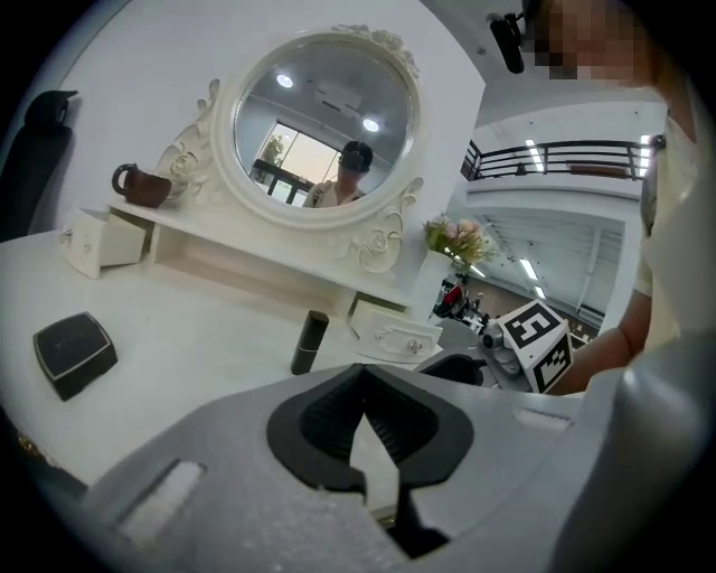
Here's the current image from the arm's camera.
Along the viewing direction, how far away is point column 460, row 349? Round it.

It's roughly 21 centimeters from the lens.

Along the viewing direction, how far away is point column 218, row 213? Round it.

It's roughly 29 centimeters from the lens.

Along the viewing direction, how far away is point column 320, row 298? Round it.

It's roughly 42 centimeters from the lens.

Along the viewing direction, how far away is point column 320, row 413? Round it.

It's roughly 6 centimeters from the lens.

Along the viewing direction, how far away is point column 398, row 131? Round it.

It's roughly 40 centimeters from the lens.

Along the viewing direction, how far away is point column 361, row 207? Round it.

It's roughly 39 centimeters from the lens.

